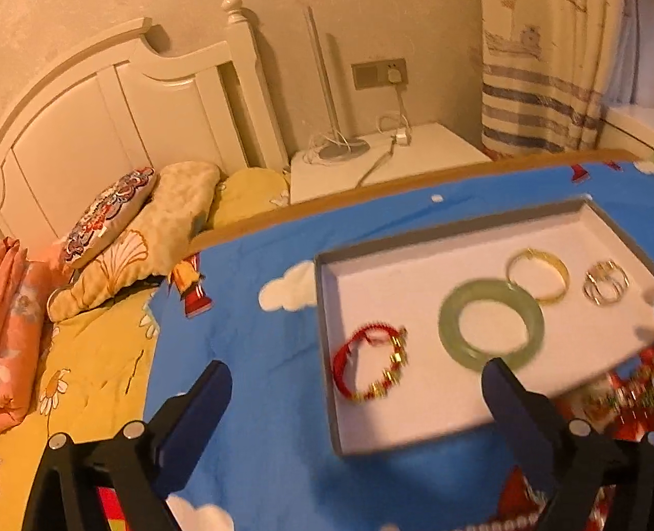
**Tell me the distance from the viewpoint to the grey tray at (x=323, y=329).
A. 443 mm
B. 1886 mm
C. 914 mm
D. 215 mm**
D

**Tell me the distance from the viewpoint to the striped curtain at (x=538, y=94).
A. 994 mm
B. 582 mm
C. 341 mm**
B

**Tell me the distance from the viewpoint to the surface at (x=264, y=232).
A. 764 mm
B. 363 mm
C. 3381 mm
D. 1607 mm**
B

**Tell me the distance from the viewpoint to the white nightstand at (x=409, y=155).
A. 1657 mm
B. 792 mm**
B

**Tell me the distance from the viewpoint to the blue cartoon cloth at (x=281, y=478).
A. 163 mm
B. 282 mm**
A

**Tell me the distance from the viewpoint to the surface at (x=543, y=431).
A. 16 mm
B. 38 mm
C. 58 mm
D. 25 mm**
C

